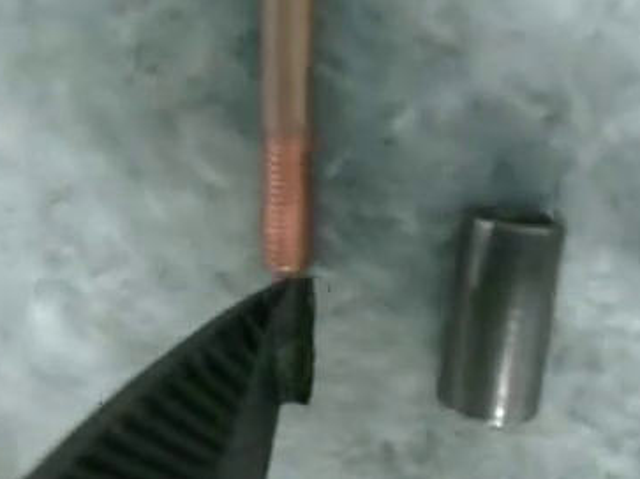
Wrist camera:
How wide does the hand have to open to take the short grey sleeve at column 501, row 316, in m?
0.017
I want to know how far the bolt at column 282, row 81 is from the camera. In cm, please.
13.7
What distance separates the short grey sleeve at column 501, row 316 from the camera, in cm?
12.7
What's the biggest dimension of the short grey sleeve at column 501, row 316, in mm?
34
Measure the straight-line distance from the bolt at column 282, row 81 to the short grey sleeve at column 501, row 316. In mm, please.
54
